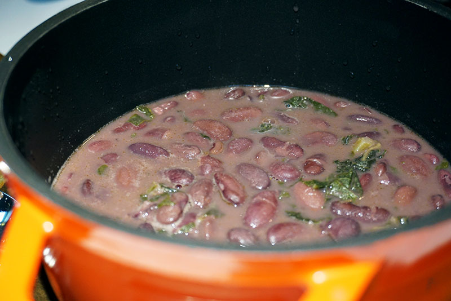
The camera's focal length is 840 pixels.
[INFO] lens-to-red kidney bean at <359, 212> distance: 30.9 cm
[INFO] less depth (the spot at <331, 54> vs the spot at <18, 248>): the spot at <18, 248>
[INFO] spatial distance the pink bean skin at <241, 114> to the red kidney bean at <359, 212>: 7.8 cm
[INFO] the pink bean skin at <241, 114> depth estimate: 36.2 cm
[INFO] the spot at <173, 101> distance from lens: 37.0 cm
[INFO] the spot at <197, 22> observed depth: 35.6 cm
